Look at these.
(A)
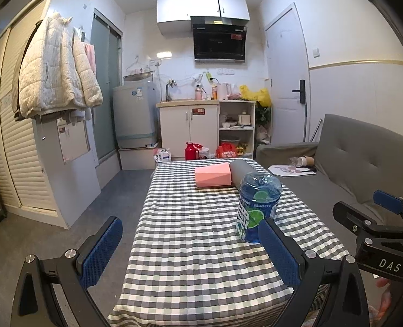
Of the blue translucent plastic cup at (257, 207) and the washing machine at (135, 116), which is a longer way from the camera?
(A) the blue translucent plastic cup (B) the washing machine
B

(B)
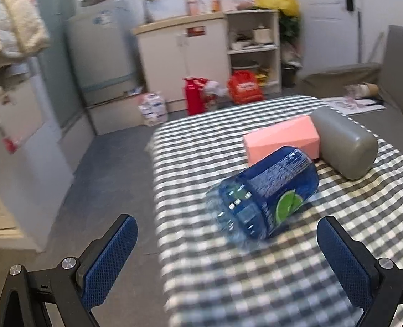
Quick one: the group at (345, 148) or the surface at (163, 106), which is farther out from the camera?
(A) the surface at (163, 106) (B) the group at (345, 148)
A

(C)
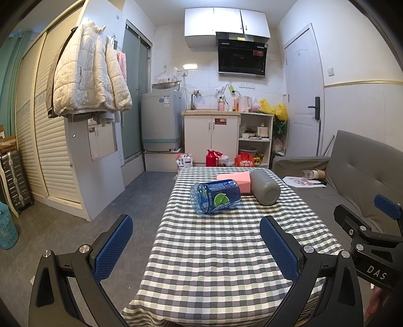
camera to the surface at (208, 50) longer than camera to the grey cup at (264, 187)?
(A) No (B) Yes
B

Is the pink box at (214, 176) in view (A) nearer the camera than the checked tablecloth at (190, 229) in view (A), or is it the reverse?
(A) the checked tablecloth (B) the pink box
A

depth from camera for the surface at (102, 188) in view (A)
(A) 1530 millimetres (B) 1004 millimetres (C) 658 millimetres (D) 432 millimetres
A

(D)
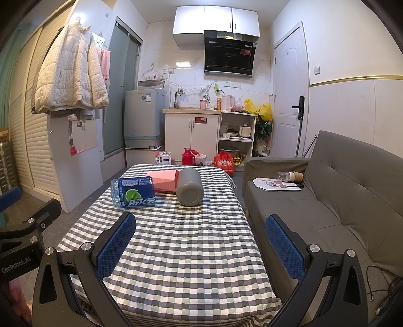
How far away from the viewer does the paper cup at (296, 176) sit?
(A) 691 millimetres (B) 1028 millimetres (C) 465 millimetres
B

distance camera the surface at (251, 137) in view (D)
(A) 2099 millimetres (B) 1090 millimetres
A

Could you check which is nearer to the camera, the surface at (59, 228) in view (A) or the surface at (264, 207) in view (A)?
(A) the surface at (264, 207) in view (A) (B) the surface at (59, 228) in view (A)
A

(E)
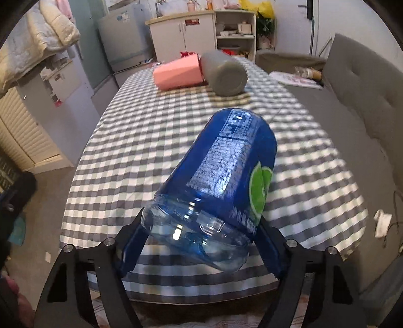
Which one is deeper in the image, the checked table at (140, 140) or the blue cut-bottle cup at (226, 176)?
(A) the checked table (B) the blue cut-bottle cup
A

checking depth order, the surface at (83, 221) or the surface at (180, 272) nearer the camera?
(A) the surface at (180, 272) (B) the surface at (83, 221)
A

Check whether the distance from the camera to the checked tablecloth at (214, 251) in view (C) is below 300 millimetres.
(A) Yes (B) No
A

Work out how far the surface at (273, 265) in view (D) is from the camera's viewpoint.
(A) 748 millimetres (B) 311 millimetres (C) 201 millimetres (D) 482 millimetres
D

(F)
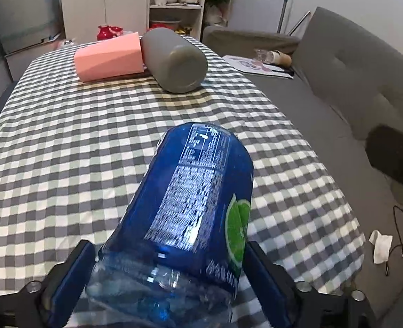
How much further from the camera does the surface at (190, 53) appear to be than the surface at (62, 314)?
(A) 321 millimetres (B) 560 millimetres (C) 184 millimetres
C

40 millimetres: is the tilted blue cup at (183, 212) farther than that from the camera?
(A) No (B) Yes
B

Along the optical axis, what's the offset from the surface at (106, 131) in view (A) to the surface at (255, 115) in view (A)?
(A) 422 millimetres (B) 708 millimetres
A

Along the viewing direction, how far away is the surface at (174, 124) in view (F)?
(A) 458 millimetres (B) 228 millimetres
B

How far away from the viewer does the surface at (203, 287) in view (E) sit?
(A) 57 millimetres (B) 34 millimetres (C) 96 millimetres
C

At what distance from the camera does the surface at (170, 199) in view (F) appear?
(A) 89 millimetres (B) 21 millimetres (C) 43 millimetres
A

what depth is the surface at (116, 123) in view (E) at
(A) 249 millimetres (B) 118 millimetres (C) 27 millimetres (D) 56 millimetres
A

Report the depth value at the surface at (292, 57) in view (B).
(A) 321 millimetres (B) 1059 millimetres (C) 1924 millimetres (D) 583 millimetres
C

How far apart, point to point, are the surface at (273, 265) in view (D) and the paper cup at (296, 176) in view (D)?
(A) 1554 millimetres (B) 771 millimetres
B

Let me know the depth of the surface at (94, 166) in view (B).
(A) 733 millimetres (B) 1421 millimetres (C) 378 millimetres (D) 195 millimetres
B

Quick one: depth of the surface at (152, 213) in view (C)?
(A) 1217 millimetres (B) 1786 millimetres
A

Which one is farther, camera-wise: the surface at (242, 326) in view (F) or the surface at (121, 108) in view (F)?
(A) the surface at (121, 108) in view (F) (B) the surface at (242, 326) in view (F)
A

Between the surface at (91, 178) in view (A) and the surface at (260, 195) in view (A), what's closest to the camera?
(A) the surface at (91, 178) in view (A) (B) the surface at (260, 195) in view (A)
B

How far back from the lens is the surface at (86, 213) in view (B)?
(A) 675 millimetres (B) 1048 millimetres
B

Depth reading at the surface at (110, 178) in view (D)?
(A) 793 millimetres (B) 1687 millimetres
B

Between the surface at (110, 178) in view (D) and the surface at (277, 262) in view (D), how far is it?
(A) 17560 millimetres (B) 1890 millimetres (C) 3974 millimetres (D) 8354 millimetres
B

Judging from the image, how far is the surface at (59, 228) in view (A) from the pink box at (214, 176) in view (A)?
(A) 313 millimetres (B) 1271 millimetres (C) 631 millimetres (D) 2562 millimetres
B

